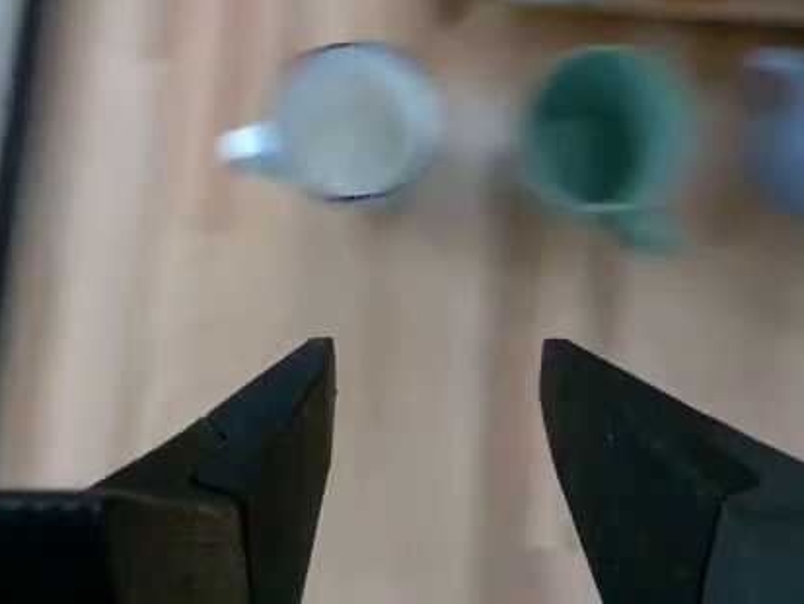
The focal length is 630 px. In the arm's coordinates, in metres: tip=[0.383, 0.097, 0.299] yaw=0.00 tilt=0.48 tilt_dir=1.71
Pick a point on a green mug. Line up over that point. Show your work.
Green mug: at (604, 147)
Where the gripper would land: (440, 347)
Error right in the image: about 0.110 m
Error up in the image: about 0.130 m
Image right, in the arm's axes = (cos(yaw), sin(yaw)) = (cos(0.00), sin(0.00)) = (1.000, 0.000)
Image up, in the arm's axes = (-sin(yaw), cos(yaw)) = (0.000, 1.000)
Move = error right * image right + error up * image up = 0.110 * (1.000, 0.000) + 0.130 * (0.000, 1.000) = (0.110, 0.130) m
Target = tip + move = (0.383, 0.097) + (0.110, 0.130) = (0.493, 0.227) m
Length of the move = sqrt(0.110^2 + 0.130^2) = 0.170 m
Lined up already (within 0.02 m)? 0.170 >= 0.02, so no
